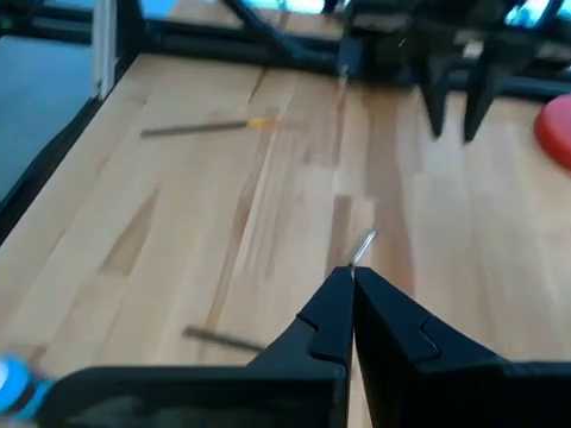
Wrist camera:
lens-to-surface at [307, 109] distance ... 52.1 cm
range to the surface at [127, 26] ... 56.0 cm
the surface at [362, 174]–the surface at [117, 128] distance ... 30.9 cm
the surface at [117, 128] z-depth ... 49.8 cm
distance from camera to the surface at [362, 174] ... 45.0 cm
distance from the surface at [100, 133] to the surface at [127, 26] ... 17.8 cm
the surface at [100, 133] observed depth ... 49.3 cm
